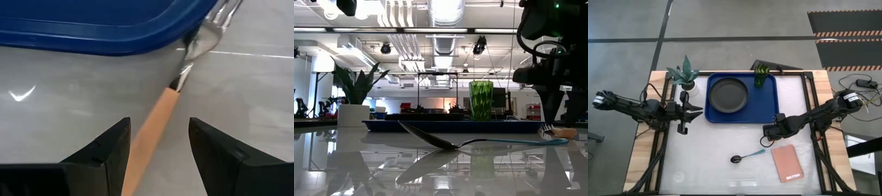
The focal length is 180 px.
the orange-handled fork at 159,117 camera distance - 0.12 metres
